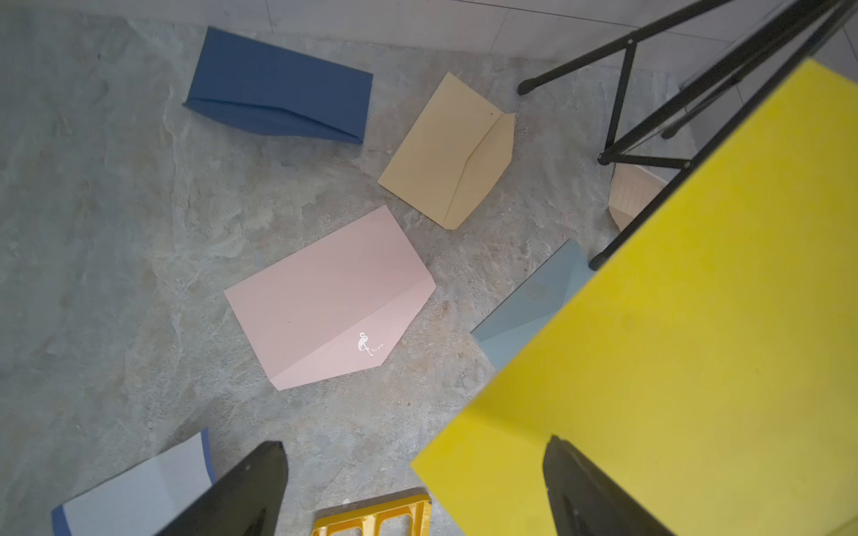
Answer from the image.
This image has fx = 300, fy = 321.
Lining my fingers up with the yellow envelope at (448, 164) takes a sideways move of 1.8 in right.
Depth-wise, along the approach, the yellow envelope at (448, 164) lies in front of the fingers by 15.6 in.
